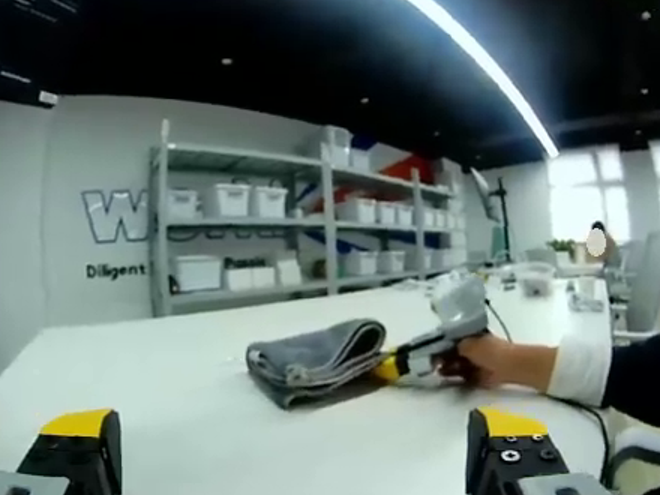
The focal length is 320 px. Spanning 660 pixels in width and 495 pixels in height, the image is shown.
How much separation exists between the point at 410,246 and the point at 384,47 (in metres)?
2.77

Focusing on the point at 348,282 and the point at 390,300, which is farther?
the point at 348,282

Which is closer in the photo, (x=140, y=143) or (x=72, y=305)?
(x=72, y=305)

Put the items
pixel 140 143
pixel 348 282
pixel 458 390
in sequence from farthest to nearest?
pixel 348 282 > pixel 140 143 > pixel 458 390

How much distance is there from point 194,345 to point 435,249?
187.48 inches

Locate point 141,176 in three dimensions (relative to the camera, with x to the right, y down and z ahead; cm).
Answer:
(-159.7, -65.3, 237.1)

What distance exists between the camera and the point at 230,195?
2.27 meters

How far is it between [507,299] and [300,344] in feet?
3.15

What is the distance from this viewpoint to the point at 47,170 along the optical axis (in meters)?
1.77

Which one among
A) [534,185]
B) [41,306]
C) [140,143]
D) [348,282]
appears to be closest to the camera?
[41,306]

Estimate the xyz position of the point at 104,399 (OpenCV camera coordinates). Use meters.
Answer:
(-0.317, 0.214, 0.332)

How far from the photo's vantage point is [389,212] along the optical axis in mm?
3649

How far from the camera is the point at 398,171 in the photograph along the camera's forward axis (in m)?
4.91

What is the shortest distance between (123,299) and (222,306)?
90.5cm

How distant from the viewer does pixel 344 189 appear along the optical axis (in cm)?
393.0

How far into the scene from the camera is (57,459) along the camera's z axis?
5.1 centimetres

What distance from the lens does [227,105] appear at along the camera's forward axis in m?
3.00

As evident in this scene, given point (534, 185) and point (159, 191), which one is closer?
point (159, 191)

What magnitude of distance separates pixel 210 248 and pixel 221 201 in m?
0.72

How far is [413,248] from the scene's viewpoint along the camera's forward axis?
175.37 inches

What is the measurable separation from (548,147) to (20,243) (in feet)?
22.63

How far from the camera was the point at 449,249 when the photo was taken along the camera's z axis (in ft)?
16.11

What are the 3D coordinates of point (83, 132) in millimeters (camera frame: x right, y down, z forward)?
(-2041, -1050, 1992)
